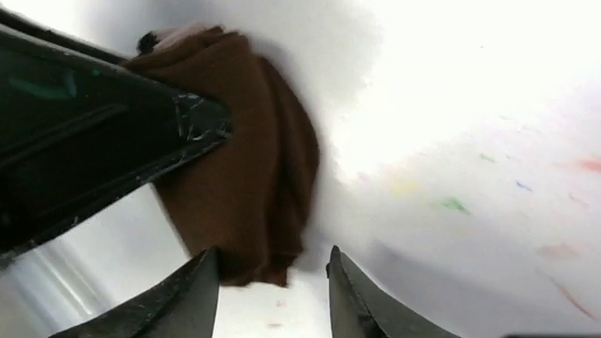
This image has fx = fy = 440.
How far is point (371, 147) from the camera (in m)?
0.149
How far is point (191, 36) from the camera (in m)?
0.139
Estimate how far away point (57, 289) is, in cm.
33.5
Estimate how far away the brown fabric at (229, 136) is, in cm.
15.5
